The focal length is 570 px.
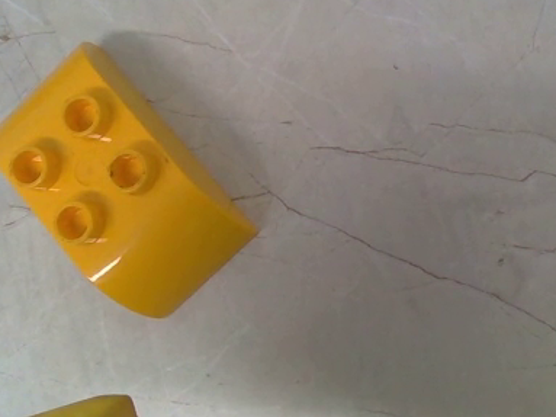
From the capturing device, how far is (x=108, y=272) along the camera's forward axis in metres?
0.127

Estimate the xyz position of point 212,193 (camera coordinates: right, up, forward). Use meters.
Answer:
(-0.014, 0.003, 0.131)

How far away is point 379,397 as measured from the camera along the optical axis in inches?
5.11

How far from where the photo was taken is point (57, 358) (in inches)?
5.91

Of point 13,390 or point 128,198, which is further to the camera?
point 13,390

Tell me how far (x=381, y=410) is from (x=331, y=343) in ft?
0.062

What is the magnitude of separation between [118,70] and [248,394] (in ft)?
0.280

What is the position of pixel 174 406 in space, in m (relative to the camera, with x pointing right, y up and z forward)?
(-0.025, -0.048, 0.142)

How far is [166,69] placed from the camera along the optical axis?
14.6cm

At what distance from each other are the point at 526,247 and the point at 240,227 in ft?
0.213

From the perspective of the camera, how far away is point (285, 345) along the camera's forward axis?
13.6 centimetres

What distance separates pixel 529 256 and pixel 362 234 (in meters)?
0.038

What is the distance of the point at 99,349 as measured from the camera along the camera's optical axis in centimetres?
14.7

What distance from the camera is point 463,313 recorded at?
12.6 cm

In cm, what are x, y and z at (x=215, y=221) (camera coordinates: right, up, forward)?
(-1.3, -0.3, 12.7)

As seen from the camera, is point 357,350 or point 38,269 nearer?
point 357,350

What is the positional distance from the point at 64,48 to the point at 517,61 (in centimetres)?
11.3

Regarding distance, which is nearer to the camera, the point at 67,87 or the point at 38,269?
the point at 67,87

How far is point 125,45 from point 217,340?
0.077 metres

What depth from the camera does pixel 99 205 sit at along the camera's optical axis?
127 millimetres

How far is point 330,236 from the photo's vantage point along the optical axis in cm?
13.4
